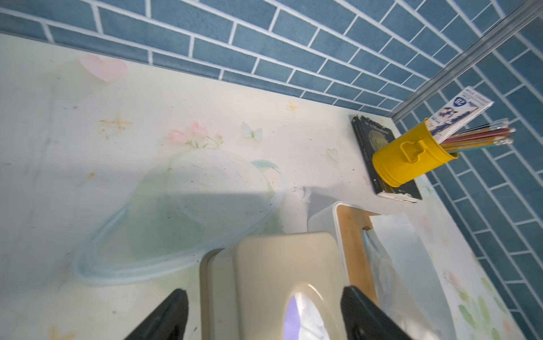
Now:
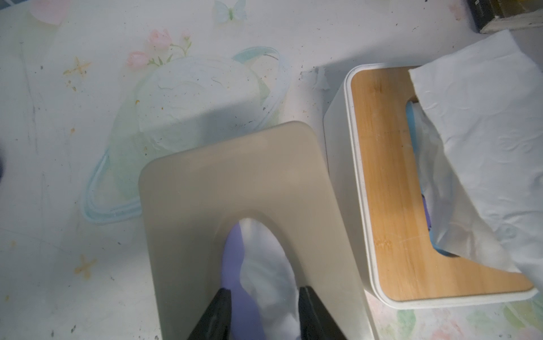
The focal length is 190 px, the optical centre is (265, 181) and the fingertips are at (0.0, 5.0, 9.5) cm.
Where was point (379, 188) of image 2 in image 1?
[355, 281]
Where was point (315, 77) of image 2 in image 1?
[303, 193]
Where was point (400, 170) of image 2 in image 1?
[363, 270]
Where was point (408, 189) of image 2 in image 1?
[368, 284]
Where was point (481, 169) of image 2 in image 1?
[408, 278]
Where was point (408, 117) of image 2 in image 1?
[363, 238]
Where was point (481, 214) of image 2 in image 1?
[418, 307]
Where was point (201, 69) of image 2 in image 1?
[228, 162]
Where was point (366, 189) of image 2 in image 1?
[349, 280]
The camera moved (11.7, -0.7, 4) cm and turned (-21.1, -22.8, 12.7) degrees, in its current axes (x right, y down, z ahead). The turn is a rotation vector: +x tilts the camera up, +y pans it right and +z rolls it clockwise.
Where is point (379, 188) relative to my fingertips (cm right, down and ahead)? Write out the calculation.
Same point in image 1: (355, 281)
Lens distortion: small
With the camera's turn undone = (355, 281) rotated by (21.1, 22.8, -12.7) degrees = (475, 186)
Shift in x = 475 - 379 = 96 px
Pixels from centre = 475 - 265 = 210 px
Depth = (focal length * move right - pixels from centre * move ahead) / shift = (190 * 11.7 - 210 * 4) / 96 = (2223 - 840) / 96 = 1383 / 96 = 14.4 cm
Right of the camera = (x - centre x) * depth / focal length = (379 - 265) * 14.4 / 190 = 8.6 cm
Down from the camera = (y - centre y) * depth / focal length = (188 - 181) * 14.4 / 190 = 0.5 cm
Offset = (right, down, depth) - fingertips = (8.6, 0.5, 14.4) - (0.0, 5.0, 9.5) = (8.6, -4.5, 4.9) cm
Between the fingers? no
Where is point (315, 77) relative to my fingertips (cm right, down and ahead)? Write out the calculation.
Same point in image 1: (303, 193)
Lens distortion: small
With the camera's turn undone = (303, 193) rotated by (21.1, 22.8, -12.7) degrees = (393, 95)
Shift in x = 393 - 315 = 78 px
Pixels from centre = 393 - 265 = 128 px
Depth = (focal length * move right - pixels from centre * move ahead) / shift = (190 * 11.7 - 128 * 4) / 78 = (2223 - 512) / 78 = 1711 / 78 = 21.9 cm
Right of the camera ≈ 5.8 cm
Down from the camera ≈ -11.2 cm
Offset = (right, down, depth) - fingertips = (5.8, -11.2, 21.9) - (0.0, 5.0, 9.5) = (5.8, -16.2, 12.4) cm
Between the fingers? no
